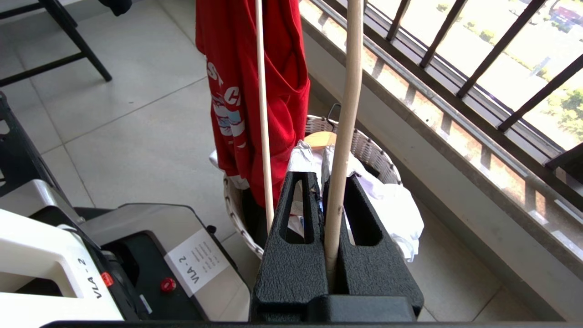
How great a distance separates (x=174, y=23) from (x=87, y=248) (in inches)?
48.74

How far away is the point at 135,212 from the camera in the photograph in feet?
2.185

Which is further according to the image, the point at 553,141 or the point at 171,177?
the point at 171,177

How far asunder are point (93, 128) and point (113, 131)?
7.8 centimetres

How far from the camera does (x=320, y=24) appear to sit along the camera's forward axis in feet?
3.201

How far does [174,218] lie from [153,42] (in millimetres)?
974

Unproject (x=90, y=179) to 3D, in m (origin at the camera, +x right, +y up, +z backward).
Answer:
(-0.675, -0.054, -0.976)

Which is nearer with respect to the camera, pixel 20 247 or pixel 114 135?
pixel 20 247

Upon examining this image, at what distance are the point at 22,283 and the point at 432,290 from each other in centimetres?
94.2

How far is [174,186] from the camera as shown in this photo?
98.3 cm

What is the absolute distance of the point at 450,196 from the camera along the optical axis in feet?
2.901

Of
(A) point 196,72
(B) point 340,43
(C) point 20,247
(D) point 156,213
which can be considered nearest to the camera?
(C) point 20,247

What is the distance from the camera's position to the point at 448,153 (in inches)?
31.22

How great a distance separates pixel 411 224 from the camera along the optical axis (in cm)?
56.2

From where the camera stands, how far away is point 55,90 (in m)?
1.141

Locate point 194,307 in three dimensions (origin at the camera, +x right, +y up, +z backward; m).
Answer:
(-0.197, -0.287, -0.584)

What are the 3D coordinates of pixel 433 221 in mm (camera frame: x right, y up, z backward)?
(471, -193, -986)

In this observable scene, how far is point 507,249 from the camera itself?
81.5 centimetres

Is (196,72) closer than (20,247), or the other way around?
(20,247)

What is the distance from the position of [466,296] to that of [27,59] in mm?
1839

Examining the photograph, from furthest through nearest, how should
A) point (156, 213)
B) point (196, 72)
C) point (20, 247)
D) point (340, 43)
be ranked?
point (196, 72) > point (340, 43) > point (156, 213) > point (20, 247)

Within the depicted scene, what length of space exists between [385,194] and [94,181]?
92.8 centimetres

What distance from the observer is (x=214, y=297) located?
591mm
